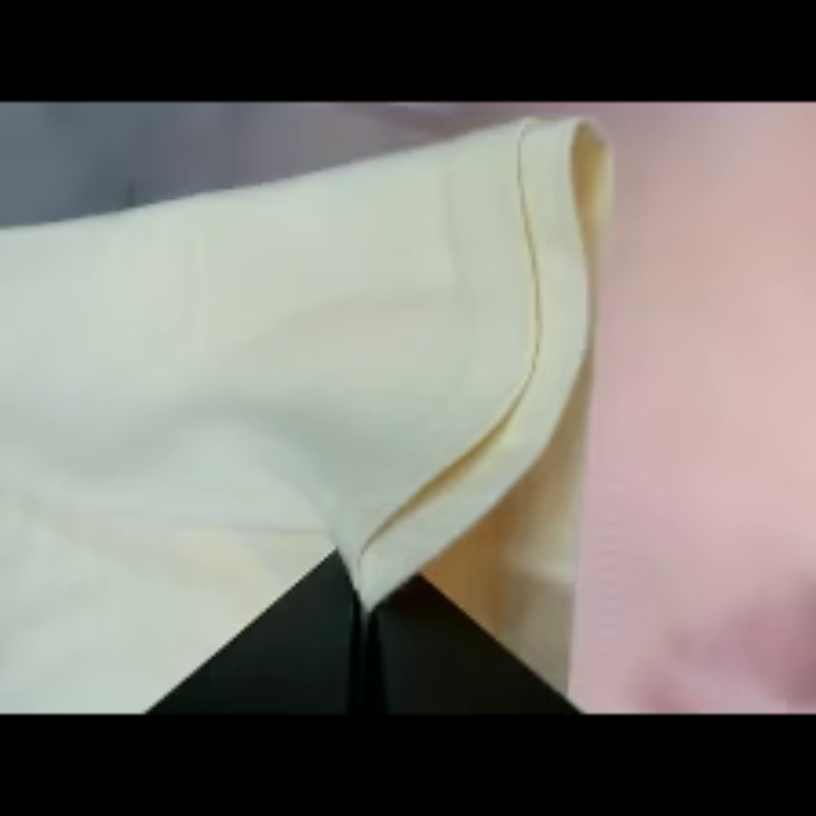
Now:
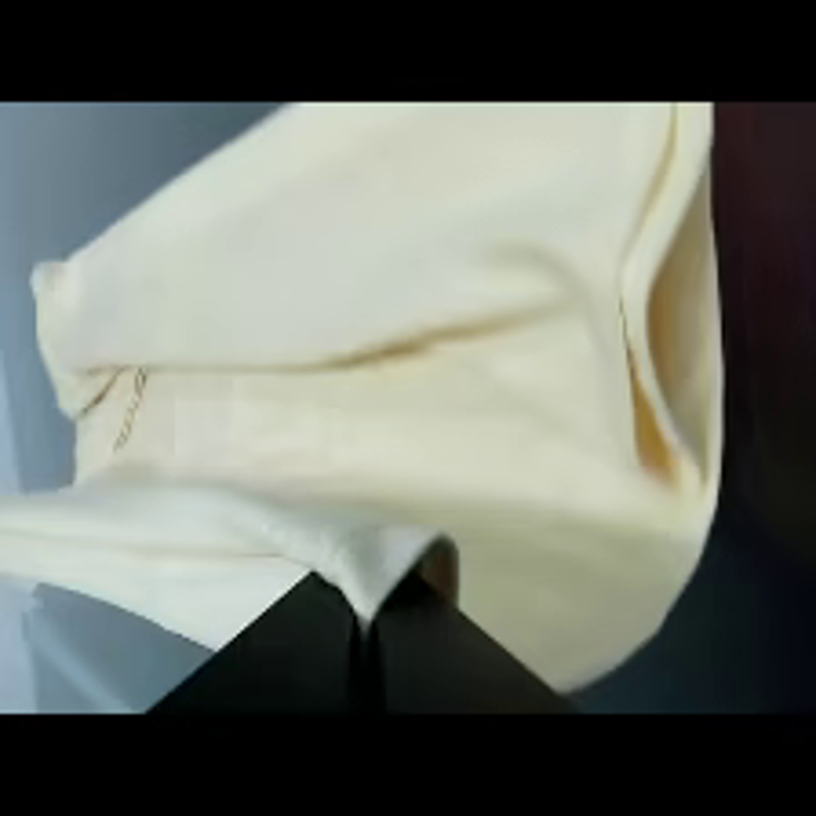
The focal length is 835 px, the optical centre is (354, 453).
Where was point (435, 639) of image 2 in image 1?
on the gripper
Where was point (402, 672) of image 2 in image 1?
on the gripper
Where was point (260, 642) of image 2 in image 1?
on the gripper
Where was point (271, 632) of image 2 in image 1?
on the gripper
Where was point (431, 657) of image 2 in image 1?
on the gripper
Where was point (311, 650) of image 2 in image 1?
on the gripper
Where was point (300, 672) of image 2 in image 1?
on the gripper
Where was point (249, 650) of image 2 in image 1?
on the gripper
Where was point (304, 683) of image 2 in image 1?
on the gripper
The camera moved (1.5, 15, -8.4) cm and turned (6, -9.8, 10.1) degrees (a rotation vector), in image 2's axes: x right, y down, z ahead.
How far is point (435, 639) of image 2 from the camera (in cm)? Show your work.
Match in image 1: it moves with the camera, so can't triangulate
Depth ≈ 12.0 cm
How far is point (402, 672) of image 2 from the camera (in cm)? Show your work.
Match in image 1: it moves with the camera, so can't triangulate
Depth ≈ 11.4 cm
